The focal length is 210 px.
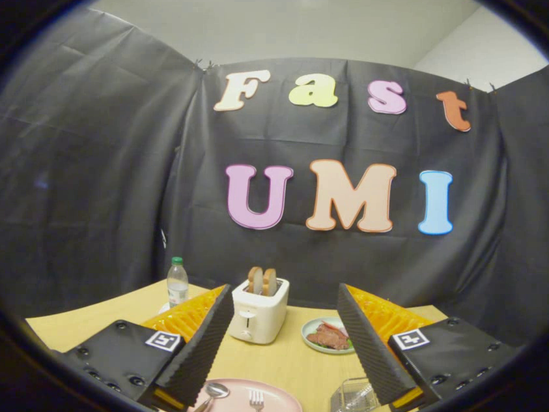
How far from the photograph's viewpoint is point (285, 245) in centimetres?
84.7

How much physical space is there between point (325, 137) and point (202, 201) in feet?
2.11

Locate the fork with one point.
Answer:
(257, 407)

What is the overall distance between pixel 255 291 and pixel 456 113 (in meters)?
1.24

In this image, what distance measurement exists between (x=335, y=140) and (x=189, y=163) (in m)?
0.70

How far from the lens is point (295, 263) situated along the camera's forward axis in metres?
0.83

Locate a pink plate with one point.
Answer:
(287, 411)

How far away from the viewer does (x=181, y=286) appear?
1.737 feet

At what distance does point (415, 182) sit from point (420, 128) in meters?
0.29

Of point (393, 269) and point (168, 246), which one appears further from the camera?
point (168, 246)

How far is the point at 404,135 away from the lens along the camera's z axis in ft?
2.45

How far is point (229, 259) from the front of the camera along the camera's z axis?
0.90 m

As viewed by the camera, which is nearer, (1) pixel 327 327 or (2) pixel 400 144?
(1) pixel 327 327

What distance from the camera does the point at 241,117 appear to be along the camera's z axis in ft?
3.12

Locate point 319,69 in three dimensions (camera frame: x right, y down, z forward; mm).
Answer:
(215, -808, 867)

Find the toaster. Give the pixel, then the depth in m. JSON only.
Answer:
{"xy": [259, 315], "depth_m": 0.449}

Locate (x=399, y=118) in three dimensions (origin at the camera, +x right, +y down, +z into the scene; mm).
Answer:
(547, -449, 753)

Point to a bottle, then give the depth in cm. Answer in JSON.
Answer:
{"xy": [177, 281], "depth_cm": 53.0}

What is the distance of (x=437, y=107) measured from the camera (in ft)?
2.28

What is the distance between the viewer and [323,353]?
0.42 metres

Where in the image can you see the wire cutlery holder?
(352, 399)

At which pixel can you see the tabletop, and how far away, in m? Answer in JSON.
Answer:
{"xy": [287, 361], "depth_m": 0.386}

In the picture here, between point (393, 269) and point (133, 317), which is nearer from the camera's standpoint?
point (133, 317)
